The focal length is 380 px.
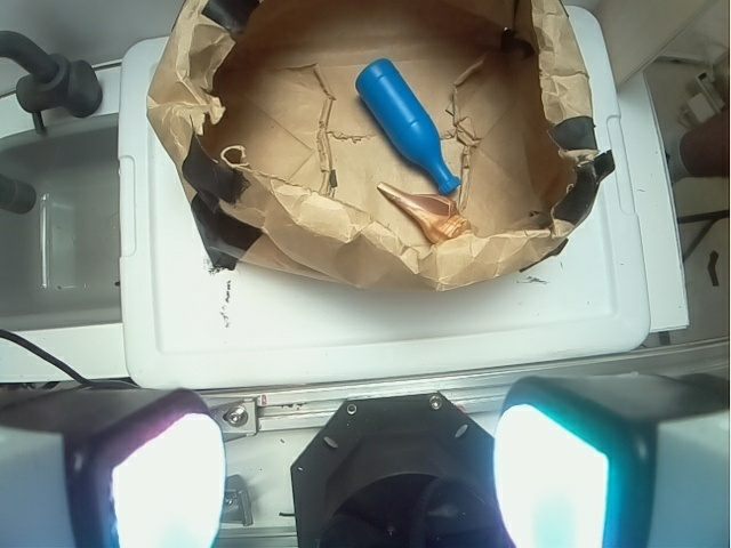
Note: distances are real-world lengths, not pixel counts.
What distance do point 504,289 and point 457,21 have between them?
0.222 m

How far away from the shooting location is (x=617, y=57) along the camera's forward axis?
0.291 m

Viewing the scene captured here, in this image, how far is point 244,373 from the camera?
0.973 feet

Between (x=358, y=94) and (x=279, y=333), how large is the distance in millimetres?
209

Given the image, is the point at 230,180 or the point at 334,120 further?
the point at 334,120

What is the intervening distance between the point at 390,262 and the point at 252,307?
15.3cm

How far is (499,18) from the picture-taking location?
24.8 cm

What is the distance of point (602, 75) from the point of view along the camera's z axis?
303mm

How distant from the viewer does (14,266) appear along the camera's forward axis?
0.328m

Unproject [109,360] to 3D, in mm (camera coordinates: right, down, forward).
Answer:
(-201, 68, 309)

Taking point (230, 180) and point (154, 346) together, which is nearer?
point (230, 180)

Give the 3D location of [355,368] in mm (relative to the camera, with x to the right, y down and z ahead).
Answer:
(7, 69, 295)

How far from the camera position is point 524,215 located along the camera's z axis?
0.976 feet

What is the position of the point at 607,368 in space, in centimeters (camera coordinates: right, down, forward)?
(21.0, 7.2, 29.2)

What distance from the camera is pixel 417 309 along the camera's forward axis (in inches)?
11.70

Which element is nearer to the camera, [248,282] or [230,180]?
[230,180]

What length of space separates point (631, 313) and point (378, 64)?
0.282m

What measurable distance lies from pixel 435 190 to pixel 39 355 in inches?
14.44

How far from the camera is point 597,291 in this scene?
29.6 cm

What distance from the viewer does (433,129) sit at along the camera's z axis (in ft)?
0.935

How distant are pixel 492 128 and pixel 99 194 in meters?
0.346
